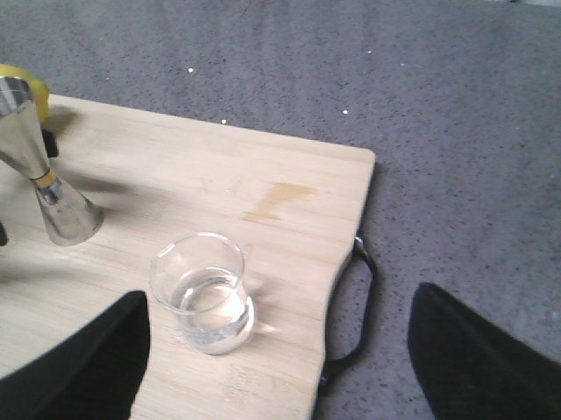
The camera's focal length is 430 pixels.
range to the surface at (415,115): 409 millimetres
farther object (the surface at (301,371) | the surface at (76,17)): the surface at (76,17)
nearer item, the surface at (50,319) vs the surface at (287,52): the surface at (50,319)
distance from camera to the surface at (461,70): 452 millimetres
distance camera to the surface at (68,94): 465 millimetres
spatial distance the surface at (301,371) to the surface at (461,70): 358 millimetres
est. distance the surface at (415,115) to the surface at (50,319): 342 millimetres
